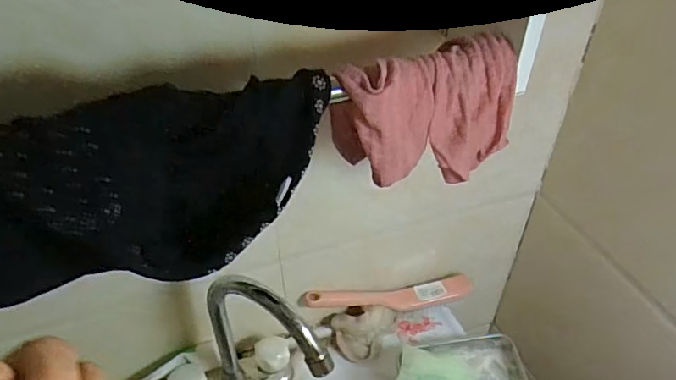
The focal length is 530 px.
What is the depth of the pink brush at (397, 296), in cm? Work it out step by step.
Opposite edges: (299, 305), (471, 285)
Physical size across the line of sight ≈ 22.8 cm
Size in pixels = √((471 - 299)² + (305 - 285)²) = 173 px
Distance from the camera = focal length · physical size / size in pixels = 530 · 22.8 / 173 = 69.8 cm
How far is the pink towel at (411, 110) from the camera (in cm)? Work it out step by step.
Opposite edges: (329, 110), (512, 110)
Physical size across the line of sight ≈ 14.0 cm
Size in pixels = 512 - 329 = 183 px
Distance from the camera = focal length · physical size / size in pixels = 530 · 14.0 / 183 = 40.5 cm
